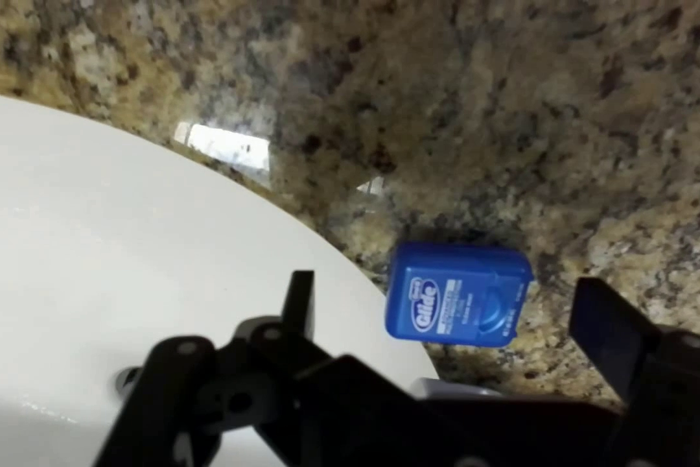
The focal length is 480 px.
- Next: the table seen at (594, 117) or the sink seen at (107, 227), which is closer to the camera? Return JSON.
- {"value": "table"}
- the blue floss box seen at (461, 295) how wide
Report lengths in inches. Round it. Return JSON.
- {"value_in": 2}
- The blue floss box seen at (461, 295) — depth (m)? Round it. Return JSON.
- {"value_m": 0.18}
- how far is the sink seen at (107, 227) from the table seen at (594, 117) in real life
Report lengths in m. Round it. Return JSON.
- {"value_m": 0.19}
